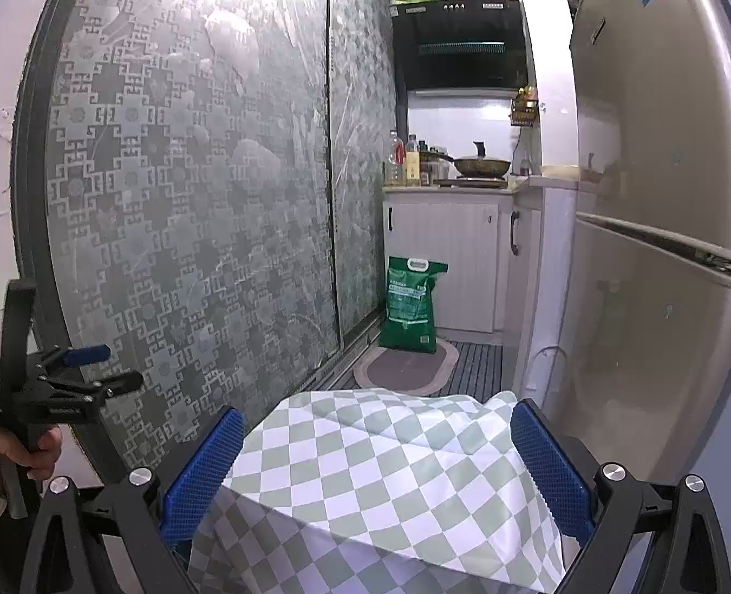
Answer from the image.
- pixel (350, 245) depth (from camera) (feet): 4
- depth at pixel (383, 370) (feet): 4
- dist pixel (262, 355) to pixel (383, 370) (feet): 2
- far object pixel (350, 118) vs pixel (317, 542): pixel (350, 118)
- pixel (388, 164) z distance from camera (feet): 5
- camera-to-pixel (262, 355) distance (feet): 3
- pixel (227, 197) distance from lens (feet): 2
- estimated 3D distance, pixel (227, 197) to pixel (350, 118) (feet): 3
